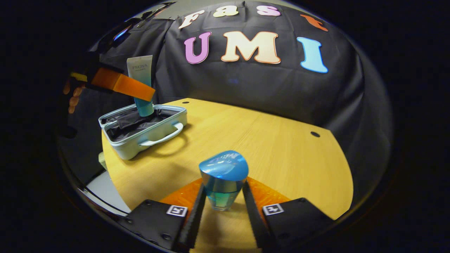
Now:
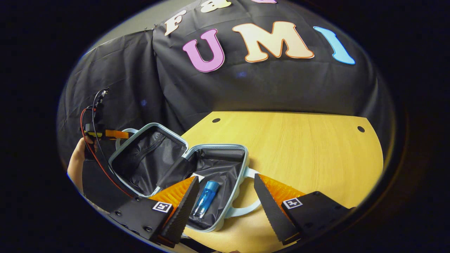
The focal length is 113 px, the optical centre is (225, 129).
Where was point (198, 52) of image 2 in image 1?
[192, 47]
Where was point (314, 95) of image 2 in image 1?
[272, 96]
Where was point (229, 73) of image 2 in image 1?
[207, 68]
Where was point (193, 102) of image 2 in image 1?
[175, 87]
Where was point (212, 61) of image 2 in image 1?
[199, 56]
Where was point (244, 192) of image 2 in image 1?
[166, 141]
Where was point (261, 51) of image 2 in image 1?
[235, 54]
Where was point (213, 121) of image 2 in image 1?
[183, 102]
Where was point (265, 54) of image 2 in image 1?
[237, 57]
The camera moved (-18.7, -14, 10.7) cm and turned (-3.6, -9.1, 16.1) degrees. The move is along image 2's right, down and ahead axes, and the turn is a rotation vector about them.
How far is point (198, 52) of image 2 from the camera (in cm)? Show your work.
Same point in image 1: (192, 47)
Lens distortion: too large to triangulate
Estimated depth ≈ 55.0 cm
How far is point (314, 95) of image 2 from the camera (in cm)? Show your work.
Same point in image 1: (272, 96)
Lens distortion: too large to triangulate
Estimated depth ≈ 44.0 cm
